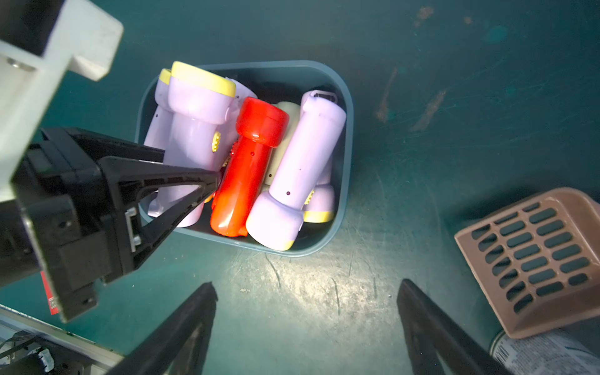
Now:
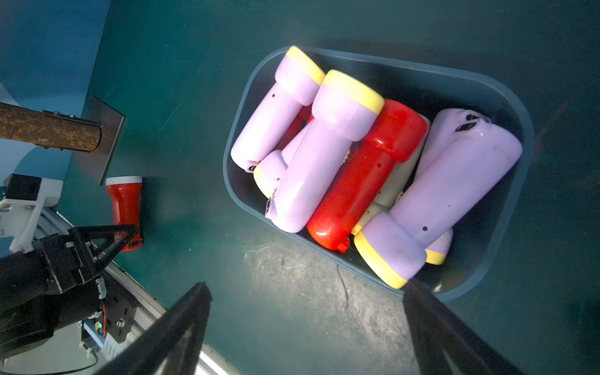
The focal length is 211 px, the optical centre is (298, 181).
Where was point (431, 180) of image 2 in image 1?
[288, 153]
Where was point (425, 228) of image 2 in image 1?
[288, 193]
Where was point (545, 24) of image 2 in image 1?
[368, 11]
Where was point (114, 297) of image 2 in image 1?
[64, 364]
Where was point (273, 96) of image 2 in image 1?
[156, 116]
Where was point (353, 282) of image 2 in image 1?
[280, 262]
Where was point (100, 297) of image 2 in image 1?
[47, 370]
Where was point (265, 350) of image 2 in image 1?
[221, 355]
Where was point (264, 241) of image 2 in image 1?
[199, 254]
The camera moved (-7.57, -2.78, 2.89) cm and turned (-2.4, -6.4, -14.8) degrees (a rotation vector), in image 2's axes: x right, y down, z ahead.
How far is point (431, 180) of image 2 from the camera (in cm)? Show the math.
In image 1: (288, 153)
Lens distortion: small
With the camera's turn undone = (288, 153) rotated by (2.4, 6.4, 14.8) degrees = (320, 145)
Disparity in x = 320 − 431 = -111 px
Pixels from centre = 320 − 298 = 22 px
Depth = (focal length × move right − pixels from centre × move ahead) / disparity = (211 × (-7.57) − 22 × 2.89) / (-111) = (-1597.27 − 63.58) / (-111) = -1660.85 / (-111) = 15.0 cm
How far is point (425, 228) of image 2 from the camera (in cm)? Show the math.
In image 1: (288, 193)
Lens distortion: small
With the camera's turn undone = (288, 193) rotated by (2.4, 6.4, 14.8) degrees = (310, 184)
Disparity in x = 310 − 425 = -115 px
Pixels from centre = 310 − 298 = 12 px
Depth = (focal length × move right − pixels from centre × move ahead) / disparity = (211 × (-7.57) − 12 × 2.89) / (-115) = (-1597.27 − 34.68) / (-115) = -1631.95 / (-115) = 14.2 cm
